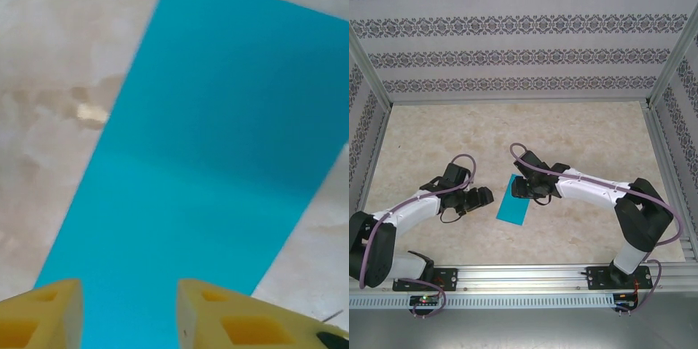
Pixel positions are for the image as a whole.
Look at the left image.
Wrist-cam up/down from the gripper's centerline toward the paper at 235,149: Up
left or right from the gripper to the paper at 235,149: Right
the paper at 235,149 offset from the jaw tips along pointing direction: 6.8 centimetres
